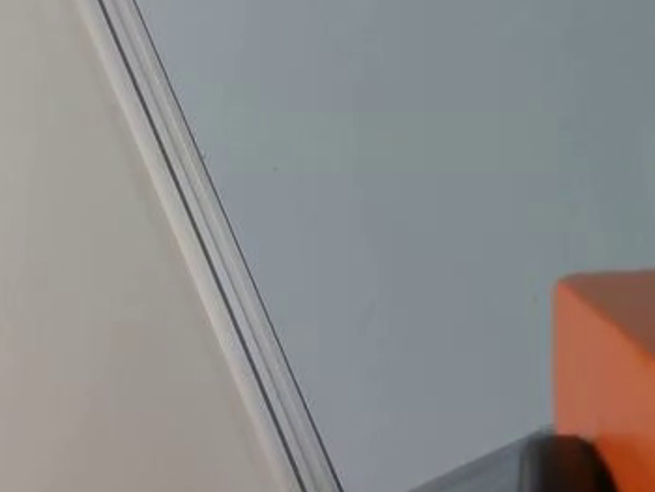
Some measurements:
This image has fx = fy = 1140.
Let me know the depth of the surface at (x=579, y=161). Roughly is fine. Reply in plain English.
From the viewpoint of this photo, the surface at (x=579, y=161) is 37 cm away.
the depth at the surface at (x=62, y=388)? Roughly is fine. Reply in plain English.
Looking through the camera, the surface at (x=62, y=388) is about 37 cm away.
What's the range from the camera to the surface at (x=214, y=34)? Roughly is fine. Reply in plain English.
From the lens, the surface at (x=214, y=34) is about 38 cm away.
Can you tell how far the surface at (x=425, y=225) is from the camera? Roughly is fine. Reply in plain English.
The distance between the camera and the surface at (x=425, y=225) comes out to 37 cm.
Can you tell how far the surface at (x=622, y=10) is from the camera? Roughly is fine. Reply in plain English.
The z-distance from the camera to the surface at (x=622, y=10) is 38 cm.
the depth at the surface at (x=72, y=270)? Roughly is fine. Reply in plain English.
The distance between the lens and the surface at (x=72, y=270) is 37 cm.
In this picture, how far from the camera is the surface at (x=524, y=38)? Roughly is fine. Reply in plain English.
In camera coordinates, the surface at (x=524, y=38) has a depth of 38 cm.
